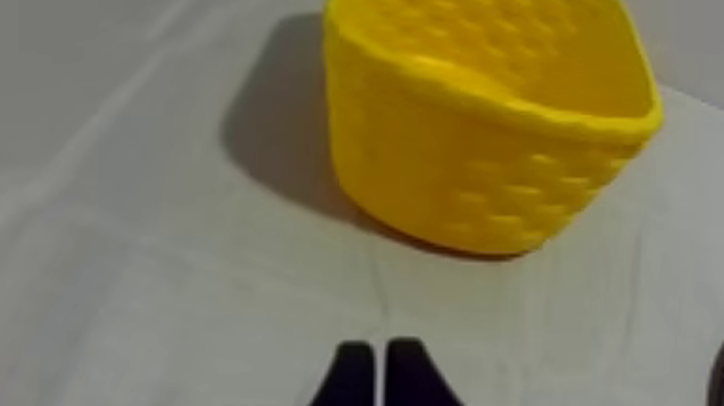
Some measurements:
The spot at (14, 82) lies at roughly 17.2 inches from the camera.
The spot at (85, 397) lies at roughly 11.2 inches from the camera.
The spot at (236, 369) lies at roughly 12.4 inches from the camera.
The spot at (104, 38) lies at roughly 19.7 inches from the camera.
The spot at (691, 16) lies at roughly 24.9 inches from the camera.
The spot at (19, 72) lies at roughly 17.6 inches from the camera.
